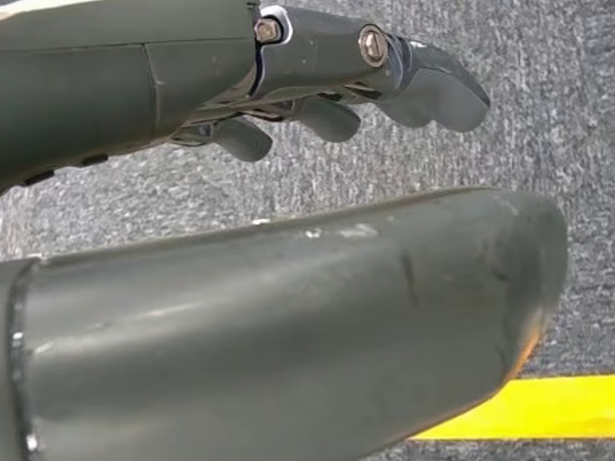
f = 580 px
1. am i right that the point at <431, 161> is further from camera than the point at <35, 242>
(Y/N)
N
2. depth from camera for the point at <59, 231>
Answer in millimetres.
906
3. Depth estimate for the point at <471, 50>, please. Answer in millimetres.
665
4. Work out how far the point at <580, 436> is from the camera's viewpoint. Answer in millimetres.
524
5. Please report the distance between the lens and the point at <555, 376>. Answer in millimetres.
547
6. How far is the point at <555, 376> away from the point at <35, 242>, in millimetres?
778
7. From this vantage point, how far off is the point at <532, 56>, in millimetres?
631
